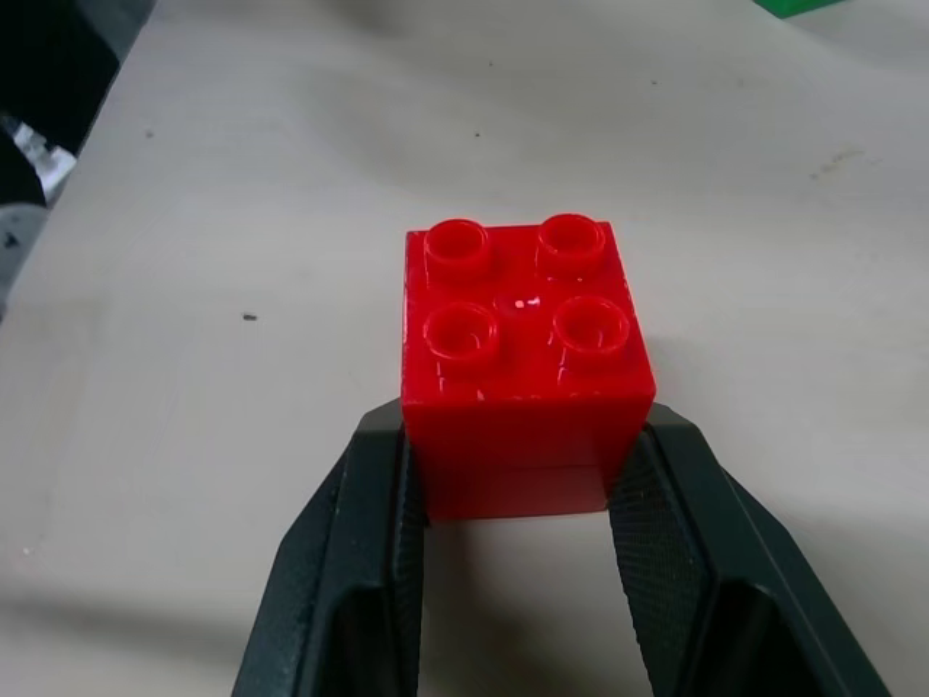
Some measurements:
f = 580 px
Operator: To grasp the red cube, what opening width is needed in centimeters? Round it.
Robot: 3 centimetres
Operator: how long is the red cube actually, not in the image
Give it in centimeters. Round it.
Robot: 4 centimetres
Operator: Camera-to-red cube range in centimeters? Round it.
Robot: 7 centimetres
